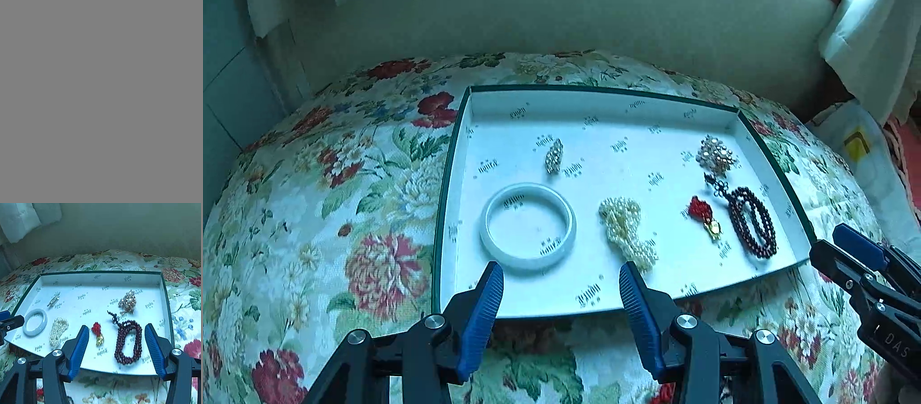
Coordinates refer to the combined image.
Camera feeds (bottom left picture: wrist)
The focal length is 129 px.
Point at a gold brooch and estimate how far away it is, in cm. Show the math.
Position in the image: (128, 302)
Opposite edges: (124, 312), (130, 290)
Span in pixels = sqrt((130 - 124)^2 + (312 - 290)^2) = 23 px
True span: about 4.5 cm
Distance from the camera = focal length * true span / span in pixels = 129 * 4.5 / 23 = 25.2 cm
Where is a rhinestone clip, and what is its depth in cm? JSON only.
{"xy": [53, 300], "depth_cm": 27.7}
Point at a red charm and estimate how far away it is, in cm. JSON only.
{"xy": [97, 330], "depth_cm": 21.3}
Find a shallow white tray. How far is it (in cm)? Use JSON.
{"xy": [99, 277], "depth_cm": 30.2}
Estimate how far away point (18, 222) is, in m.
0.261
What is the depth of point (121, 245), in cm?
48.6
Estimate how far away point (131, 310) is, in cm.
24.5
